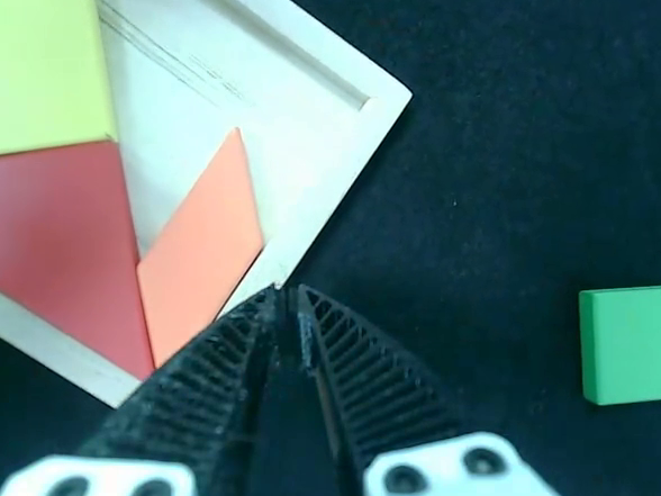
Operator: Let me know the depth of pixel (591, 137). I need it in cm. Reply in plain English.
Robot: Pixel (591, 137) has a depth from the camera of 17.3 cm.
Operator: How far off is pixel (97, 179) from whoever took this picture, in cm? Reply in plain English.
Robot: Relative to the camera, pixel (97, 179) sits at a depth of 14.5 cm.
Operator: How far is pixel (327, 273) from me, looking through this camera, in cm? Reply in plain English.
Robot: In this image, the depth of pixel (327, 273) is roughly 15.9 cm.
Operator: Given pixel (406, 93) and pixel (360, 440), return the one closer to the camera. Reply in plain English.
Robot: Looking at pixel (406, 93) and pixel (360, 440), what sits nearer the lens is pixel (360, 440).
